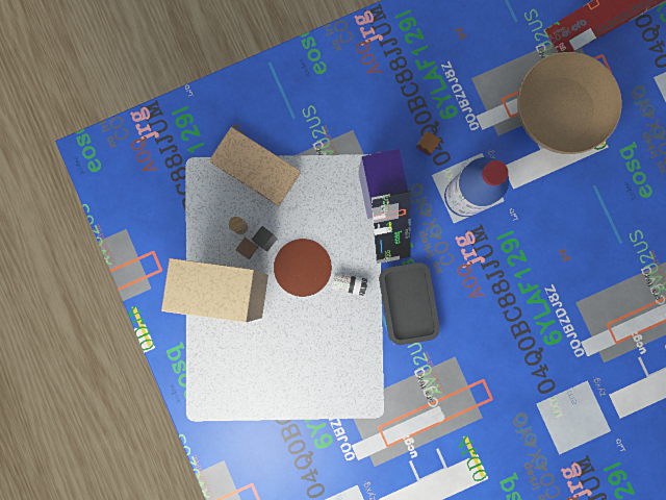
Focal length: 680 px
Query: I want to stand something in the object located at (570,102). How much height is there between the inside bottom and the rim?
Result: about 1.4 inches
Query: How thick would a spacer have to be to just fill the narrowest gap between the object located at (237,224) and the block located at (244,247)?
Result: about 0.3 inches
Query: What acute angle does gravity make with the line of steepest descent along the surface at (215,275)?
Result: about 90 degrees
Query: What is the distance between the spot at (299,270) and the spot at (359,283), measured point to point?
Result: about 3.8 inches
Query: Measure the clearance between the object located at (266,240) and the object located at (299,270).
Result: about 0.5 inches
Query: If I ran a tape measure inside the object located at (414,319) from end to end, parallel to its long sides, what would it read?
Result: about 4.0 inches
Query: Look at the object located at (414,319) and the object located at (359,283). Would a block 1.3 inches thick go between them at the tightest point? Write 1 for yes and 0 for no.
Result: 0
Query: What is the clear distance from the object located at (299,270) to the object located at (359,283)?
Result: about 0.2 inches
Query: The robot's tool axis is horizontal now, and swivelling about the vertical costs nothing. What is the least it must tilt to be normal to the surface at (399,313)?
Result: about 90 degrees
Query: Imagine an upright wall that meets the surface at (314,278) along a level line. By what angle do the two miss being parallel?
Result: about 90 degrees
